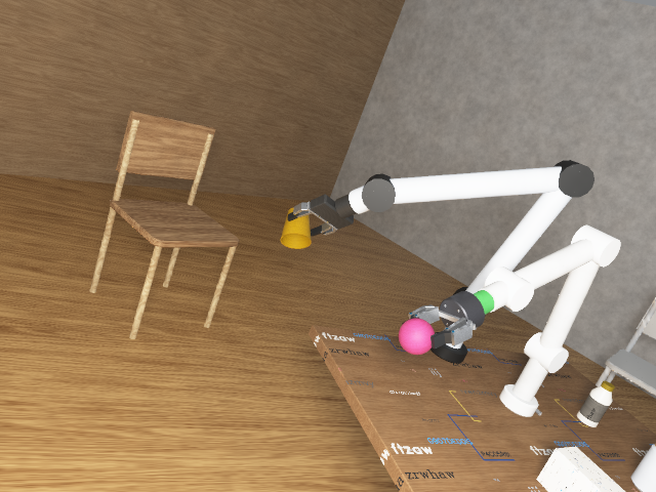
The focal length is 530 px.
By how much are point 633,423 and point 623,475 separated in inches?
13.41

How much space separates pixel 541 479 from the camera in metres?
1.043

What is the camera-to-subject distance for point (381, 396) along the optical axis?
1.131 m

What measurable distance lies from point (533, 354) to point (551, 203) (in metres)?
0.368

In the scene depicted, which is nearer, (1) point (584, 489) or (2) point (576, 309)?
(1) point (584, 489)

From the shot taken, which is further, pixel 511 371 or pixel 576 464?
pixel 511 371

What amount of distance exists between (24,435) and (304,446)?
92.7 centimetres

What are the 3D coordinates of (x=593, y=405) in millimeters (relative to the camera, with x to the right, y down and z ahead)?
(683, 409, 1350)

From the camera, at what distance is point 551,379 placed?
155.6cm

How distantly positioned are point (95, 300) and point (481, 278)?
5.717 feet

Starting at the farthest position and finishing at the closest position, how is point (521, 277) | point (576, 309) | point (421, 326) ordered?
point (576, 309) > point (521, 277) > point (421, 326)

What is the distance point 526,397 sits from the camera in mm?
1278

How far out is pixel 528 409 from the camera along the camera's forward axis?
49.91 inches

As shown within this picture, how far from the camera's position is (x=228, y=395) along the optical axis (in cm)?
207.3

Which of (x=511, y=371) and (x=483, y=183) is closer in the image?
(x=483, y=183)

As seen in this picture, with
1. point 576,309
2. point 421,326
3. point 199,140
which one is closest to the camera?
point 421,326

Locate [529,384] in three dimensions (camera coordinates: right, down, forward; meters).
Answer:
(0.486, 0.335, 1.270)

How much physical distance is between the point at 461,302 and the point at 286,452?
117.2 cm

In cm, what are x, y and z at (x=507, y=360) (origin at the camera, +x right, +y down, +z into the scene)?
(53.7, 34.1, 157.2)

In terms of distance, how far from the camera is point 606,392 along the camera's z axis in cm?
134.2

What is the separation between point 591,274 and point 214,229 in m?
1.642

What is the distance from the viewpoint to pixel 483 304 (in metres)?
1.026

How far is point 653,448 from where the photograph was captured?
115.0cm
